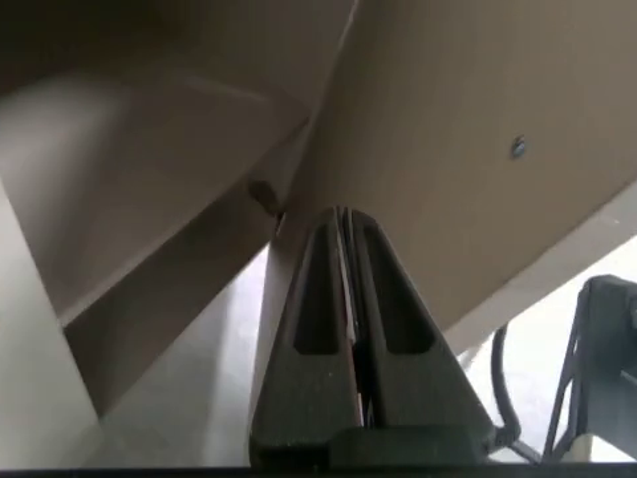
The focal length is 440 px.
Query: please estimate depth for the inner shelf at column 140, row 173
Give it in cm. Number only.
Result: 40.3
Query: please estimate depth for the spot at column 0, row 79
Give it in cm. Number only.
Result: 42.0
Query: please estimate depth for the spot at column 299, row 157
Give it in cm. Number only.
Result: 59.7
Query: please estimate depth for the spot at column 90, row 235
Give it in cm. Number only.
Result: 35.1
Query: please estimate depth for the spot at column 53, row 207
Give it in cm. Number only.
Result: 35.5
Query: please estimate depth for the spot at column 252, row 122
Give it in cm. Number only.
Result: 49.2
